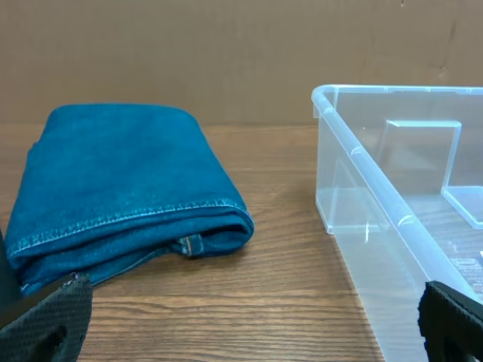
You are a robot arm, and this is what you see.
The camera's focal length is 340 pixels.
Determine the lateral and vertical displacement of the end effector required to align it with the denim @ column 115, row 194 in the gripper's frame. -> 12.6 cm left, 8.2 cm down
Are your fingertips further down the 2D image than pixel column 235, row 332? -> no
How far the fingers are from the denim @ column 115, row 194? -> 24.9 cm
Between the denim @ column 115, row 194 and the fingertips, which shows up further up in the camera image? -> the denim @ column 115, row 194
